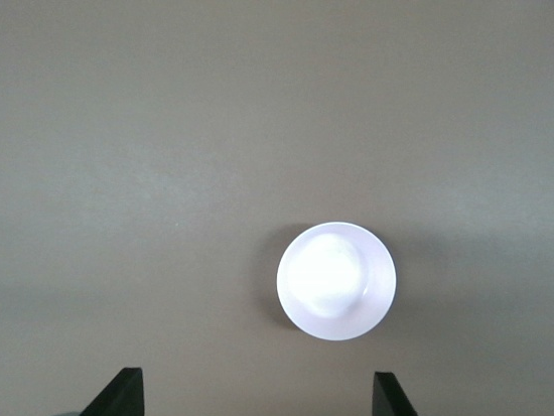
If I want the fingers aimed exactly at the white bowl at (336,274), how do I shift them without going forward in mm? No need to be exact. Use signs: + is right and up. Answer: [+69, +7]
How far must I push the gripper forward so the fingertips line up with the white bowl at (336,274) in mm? No need to be exact. Answer: 272
